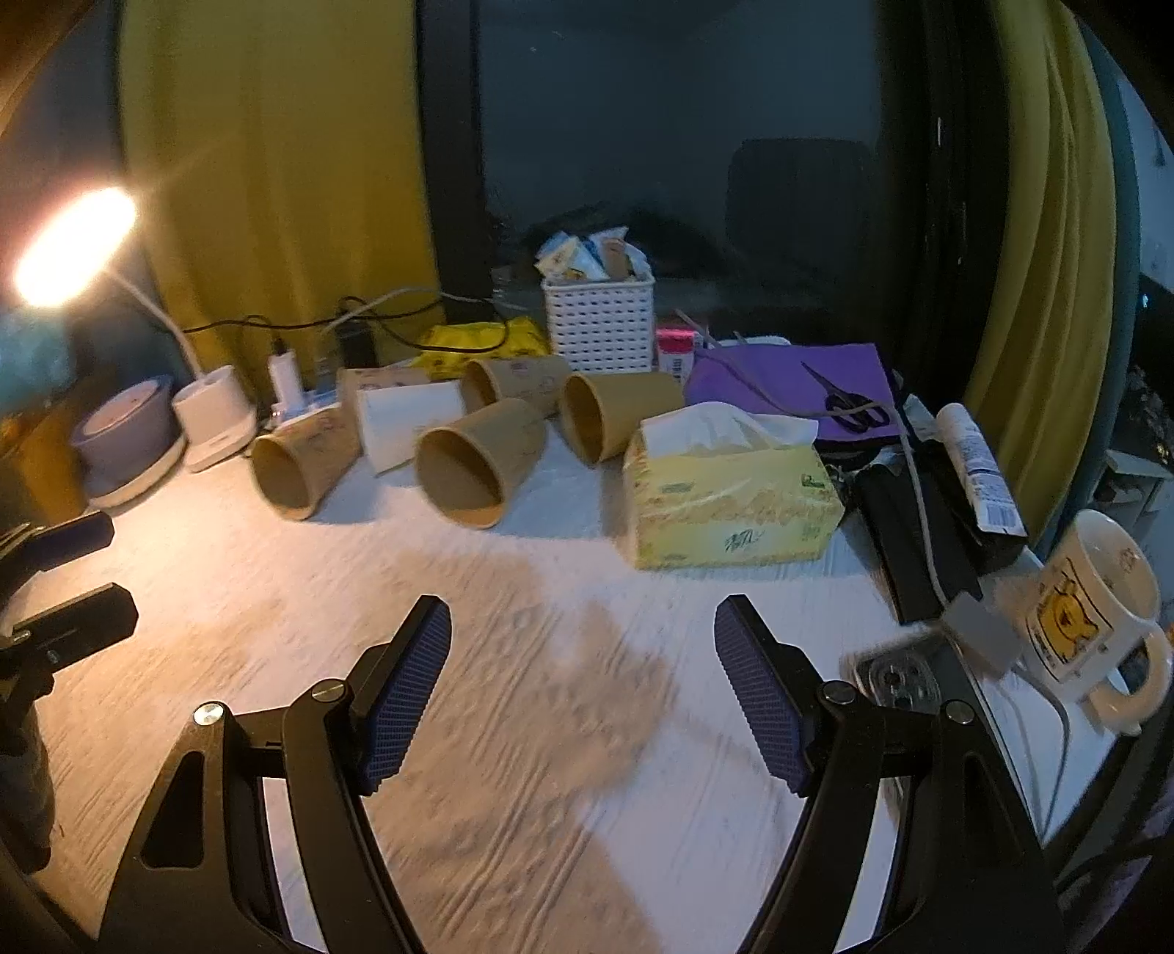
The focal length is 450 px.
[INFO] the brown paper cup at 467,485 width across: 67 mm.
[INFO] the white basket camera depth: 391 mm.
